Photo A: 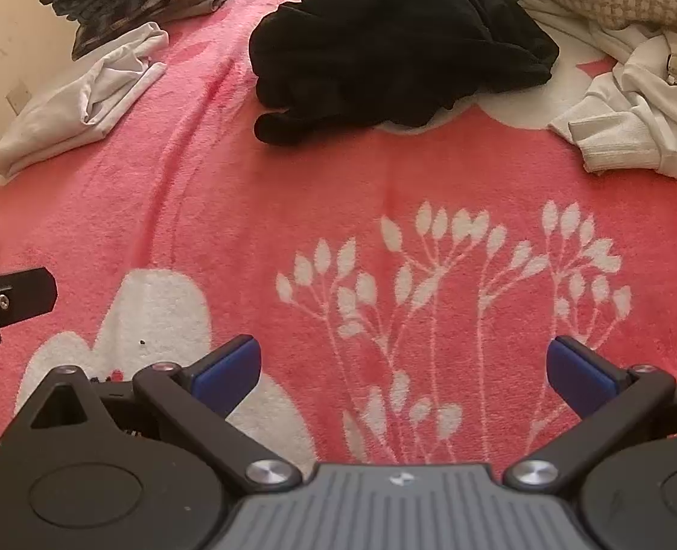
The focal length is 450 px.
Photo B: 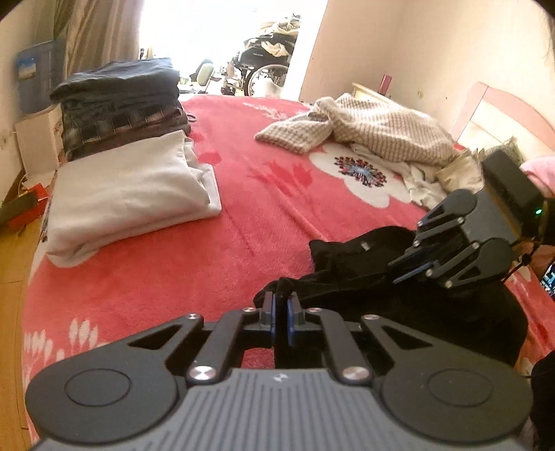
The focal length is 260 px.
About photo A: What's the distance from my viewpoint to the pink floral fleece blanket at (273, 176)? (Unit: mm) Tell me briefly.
303 mm.
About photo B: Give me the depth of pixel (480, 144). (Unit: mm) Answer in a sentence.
It's roughly 1175 mm from the lens.
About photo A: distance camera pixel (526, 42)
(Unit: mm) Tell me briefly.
Estimated at 306 mm.
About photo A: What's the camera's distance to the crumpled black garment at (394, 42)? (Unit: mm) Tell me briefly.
277 mm, roughly.
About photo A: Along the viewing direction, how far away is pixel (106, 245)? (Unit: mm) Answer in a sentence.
That's 303 mm.
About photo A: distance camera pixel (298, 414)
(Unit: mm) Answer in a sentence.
That's 203 mm.
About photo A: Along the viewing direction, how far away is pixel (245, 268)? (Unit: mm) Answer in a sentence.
I'd estimate 260 mm.
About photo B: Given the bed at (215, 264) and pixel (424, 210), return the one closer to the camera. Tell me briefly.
the bed at (215, 264)
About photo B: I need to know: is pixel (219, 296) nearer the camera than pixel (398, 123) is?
Yes.
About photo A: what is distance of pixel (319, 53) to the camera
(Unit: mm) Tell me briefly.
Approximately 293 mm.
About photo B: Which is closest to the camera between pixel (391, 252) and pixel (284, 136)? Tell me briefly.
Pixel (391, 252), it seems.
